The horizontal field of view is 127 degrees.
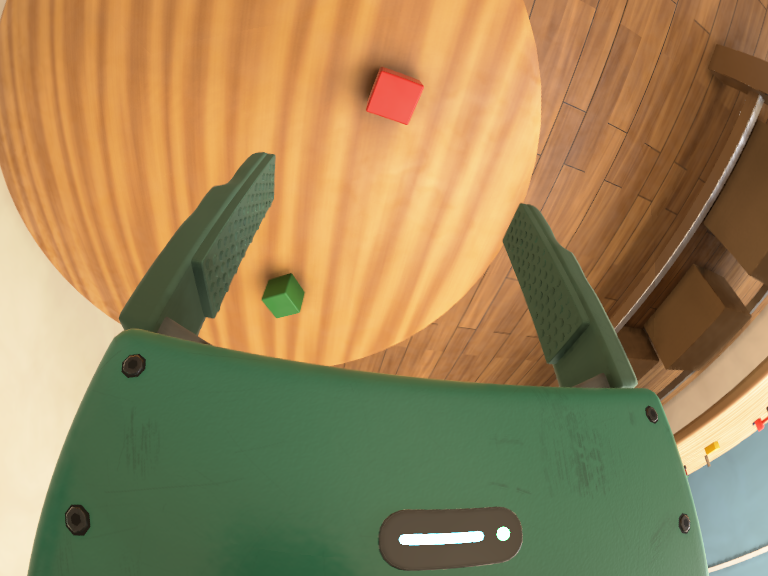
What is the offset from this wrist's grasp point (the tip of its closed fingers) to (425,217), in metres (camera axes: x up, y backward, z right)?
(0.047, -0.269, 0.044)

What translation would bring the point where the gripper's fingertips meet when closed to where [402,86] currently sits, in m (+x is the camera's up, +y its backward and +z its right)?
(0.141, -0.129, 0.011)

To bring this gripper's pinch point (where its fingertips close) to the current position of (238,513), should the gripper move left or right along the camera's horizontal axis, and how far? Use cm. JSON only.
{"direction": "left", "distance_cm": 2.3}

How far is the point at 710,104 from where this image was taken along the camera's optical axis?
0.695 meters

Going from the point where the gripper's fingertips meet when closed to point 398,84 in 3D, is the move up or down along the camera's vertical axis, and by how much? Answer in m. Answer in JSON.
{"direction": "up", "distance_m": 0.142}

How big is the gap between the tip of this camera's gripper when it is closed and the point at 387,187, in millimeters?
254

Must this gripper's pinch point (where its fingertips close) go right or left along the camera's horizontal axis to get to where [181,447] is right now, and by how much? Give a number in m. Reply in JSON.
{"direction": "left", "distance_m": 0.032}

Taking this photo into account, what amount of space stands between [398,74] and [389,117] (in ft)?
0.142

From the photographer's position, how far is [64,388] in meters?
0.754

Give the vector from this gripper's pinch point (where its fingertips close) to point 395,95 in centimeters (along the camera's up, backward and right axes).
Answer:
(13.4, -13.5, 0.4)

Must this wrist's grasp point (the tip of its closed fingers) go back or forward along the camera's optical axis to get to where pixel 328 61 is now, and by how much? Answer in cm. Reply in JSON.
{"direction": "forward", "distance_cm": 14.3}

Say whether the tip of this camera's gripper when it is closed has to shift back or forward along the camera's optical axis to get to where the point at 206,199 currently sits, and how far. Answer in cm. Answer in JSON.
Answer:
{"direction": "back", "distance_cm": 4.6}

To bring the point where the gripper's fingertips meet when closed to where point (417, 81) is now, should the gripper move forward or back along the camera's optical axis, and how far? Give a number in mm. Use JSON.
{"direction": "forward", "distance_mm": 139}

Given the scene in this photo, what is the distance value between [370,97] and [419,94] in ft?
0.145

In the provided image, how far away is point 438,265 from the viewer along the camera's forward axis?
0.462 metres

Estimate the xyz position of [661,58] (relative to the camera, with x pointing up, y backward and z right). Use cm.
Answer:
(70.5, -64.5, 85.3)

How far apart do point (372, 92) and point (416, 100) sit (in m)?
0.040

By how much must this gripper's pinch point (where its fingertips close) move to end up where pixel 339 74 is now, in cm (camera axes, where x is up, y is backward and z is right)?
(17.3, -15.3, -5.0)

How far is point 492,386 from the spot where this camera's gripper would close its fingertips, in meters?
0.104

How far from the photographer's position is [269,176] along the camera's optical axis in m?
0.125
